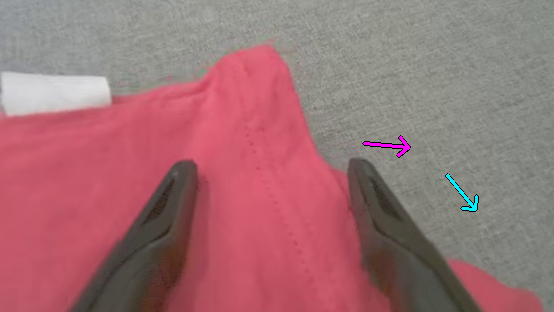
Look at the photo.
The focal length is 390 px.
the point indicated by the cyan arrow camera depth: 5.8 inches.
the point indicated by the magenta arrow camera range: 6.1 inches.
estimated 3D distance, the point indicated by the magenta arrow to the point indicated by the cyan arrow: 1.3 inches.
